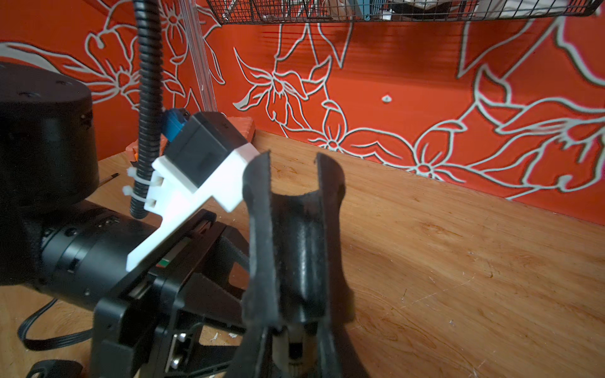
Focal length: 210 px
(1) Report the depth value at pixel x=180, y=52.
Solution: approximately 69.0cm
(2) Work out which of pixel x=208, y=260 and pixel x=495, y=72 is closer to the camera.
Solution: pixel x=208, y=260
(3) What's the distance to pixel x=412, y=232 from the camera position?
Solution: approximately 34.5cm
(4) Estimate the camera's range to pixel x=511, y=129.
Solution: approximately 38.7cm
(5) What's the depth to pixel x=499, y=30?
Solution: approximately 34.0cm
(6) i need the depth for pixel x=479, y=201
Solution: approximately 40.2cm
